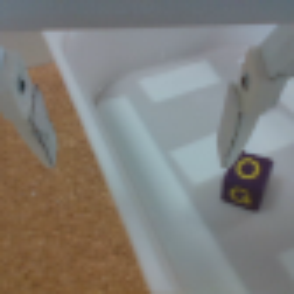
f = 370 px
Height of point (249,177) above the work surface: 3.5 centimeters.
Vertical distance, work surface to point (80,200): 0.0 centimeters.
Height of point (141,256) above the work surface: 9.8 centimeters.
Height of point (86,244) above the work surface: 0.0 centimeters.
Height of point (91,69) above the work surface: 3.3 centimeters.
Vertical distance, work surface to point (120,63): 2.0 centimeters.
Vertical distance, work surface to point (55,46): 9.2 centimeters.
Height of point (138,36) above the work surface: 4.7 centimeters.
